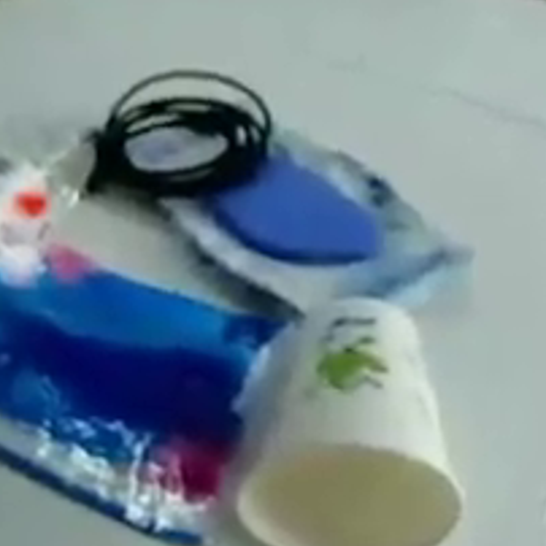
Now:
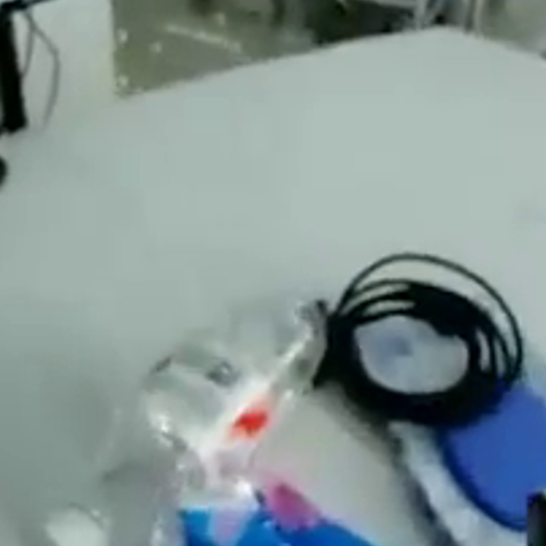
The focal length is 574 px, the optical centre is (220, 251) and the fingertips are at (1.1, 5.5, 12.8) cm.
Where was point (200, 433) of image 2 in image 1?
out of view
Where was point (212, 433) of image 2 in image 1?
out of view
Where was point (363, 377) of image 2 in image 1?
[130, 168]
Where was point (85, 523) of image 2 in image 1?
out of view
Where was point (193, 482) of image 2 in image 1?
out of view
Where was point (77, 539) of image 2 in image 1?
out of view
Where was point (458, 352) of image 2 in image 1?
[218, 143]
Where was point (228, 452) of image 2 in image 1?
[12, 225]
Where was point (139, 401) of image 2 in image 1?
out of view
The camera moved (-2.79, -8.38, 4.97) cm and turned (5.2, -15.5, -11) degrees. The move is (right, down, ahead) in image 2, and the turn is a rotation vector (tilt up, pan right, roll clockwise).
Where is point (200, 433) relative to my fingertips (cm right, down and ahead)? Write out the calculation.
Same point in image 1: out of view, so can't triangulate
Depth by eye ≈ 22.5 cm
Right of the camera ≈ -0.8 cm
Down from the camera ≈ 7.4 cm
Offset = (right, down, depth) − fingertips = (-0.8, 7.4, 22.5) − (1.1, 5.5, 12.8) = (-1.9, 1.9, 9.7) cm
Between the fingers? no
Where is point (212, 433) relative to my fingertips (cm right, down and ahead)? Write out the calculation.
Same point in image 1: out of view, so can't triangulate
Depth by eye ≈ 22.7 cm
Right of the camera ≈ -0.3 cm
Down from the camera ≈ 7.5 cm
Offset = (right, down, depth) − fingertips = (-0.3, 7.5, 22.7) − (1.1, 5.5, 12.8) = (-1.4, 2.0, 9.9) cm
Between the fingers? no
